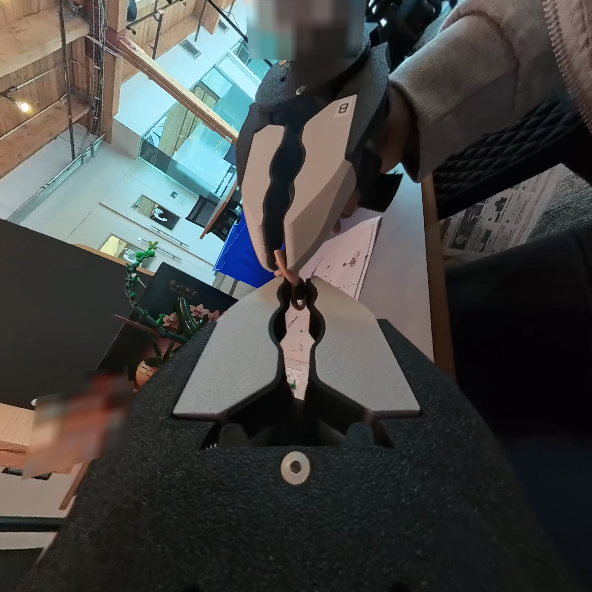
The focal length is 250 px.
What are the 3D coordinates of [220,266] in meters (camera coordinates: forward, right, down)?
(0.471, -0.144, -0.056)

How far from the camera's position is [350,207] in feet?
0.490

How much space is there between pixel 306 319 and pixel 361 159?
0.756ft

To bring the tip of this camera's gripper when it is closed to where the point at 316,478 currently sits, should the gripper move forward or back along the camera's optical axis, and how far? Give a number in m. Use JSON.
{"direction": "back", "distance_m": 0.096}

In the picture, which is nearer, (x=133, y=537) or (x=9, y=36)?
(x=133, y=537)

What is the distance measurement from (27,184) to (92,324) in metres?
5.119

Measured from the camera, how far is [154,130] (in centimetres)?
491.5

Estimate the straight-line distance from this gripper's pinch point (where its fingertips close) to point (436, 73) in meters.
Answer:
0.163

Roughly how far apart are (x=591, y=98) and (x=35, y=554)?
3273 mm

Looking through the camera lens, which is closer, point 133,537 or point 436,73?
point 133,537

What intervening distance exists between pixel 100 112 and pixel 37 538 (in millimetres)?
5850

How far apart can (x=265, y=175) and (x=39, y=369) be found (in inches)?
20.88

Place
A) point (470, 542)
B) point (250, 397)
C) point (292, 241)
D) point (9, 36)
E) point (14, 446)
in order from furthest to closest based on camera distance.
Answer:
1. point (9, 36)
2. point (14, 446)
3. point (292, 241)
4. point (250, 397)
5. point (470, 542)

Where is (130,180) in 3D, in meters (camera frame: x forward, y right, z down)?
(4.867, -3.242, -2.269)

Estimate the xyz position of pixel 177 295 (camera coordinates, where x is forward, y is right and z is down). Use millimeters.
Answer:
(444, -211, -1)

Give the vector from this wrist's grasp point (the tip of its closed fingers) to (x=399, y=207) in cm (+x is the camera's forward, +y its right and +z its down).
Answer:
(14.4, 12.0, -9.4)

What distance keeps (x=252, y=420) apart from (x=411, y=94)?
0.704ft

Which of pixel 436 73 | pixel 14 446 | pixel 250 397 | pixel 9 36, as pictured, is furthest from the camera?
pixel 9 36

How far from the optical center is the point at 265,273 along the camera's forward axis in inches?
18.41

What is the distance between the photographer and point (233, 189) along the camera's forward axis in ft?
7.867

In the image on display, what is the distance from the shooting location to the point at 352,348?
3.24 inches

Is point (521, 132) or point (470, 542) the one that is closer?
point (470, 542)

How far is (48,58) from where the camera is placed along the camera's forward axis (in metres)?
3.397

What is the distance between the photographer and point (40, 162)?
151.93 inches

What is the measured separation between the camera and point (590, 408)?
200mm

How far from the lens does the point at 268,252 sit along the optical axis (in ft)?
0.398

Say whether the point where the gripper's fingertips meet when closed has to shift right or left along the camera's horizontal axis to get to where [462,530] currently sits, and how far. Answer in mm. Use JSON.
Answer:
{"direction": "right", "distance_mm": 28}
